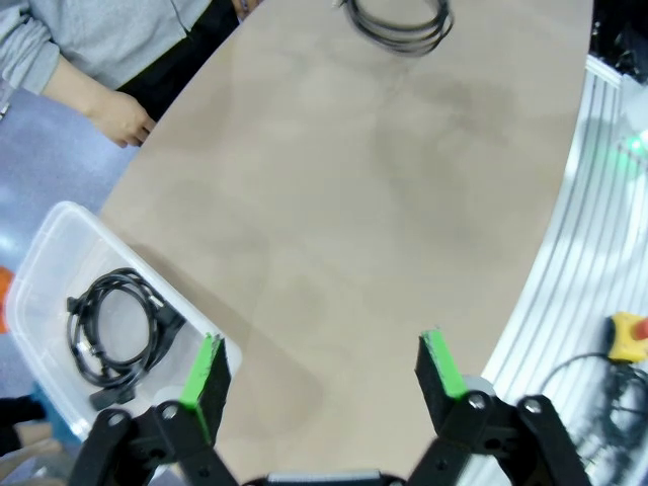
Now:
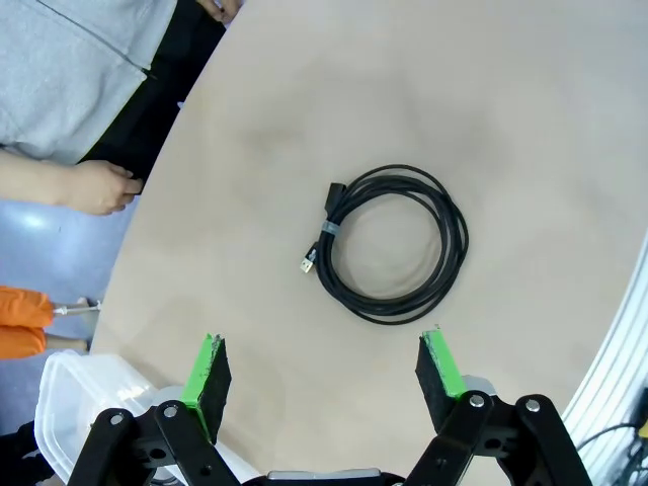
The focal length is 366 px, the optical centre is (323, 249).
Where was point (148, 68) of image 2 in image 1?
[189, 30]
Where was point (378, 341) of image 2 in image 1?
[355, 207]
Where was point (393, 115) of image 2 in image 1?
[371, 63]
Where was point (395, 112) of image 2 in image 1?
[372, 61]
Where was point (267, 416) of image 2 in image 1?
[251, 281]
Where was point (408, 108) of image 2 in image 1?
[382, 59]
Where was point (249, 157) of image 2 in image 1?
[263, 84]
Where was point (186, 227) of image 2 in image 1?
[204, 130]
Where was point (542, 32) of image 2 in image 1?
[480, 22]
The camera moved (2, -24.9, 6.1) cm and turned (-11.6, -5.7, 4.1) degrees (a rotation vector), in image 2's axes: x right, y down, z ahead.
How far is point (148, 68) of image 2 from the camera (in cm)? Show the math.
Same point in image 1: (189, 30)
Lens distortion: too large to triangulate
Depth by eye ≈ 45.3 cm
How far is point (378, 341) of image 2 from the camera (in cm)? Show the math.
Same point in image 1: (355, 207)
Lens distortion: small
Corrected for the turn = (355, 207) rotated by (11.6, 5.7, -4.1) degrees = (389, 124)
Disparity in y = 124 - 341 = -217 px
Pixels from centre = 124 - 249 = -125 px
Depth = (focal length · move down - pixels from centre · move ahead) / disparity = (366 · (-24.9) - (-125) · 6.1) / (-217) = (-9113.4 - (-762.5)) / (-217) = -8350.9 / (-217) = 38.5 cm
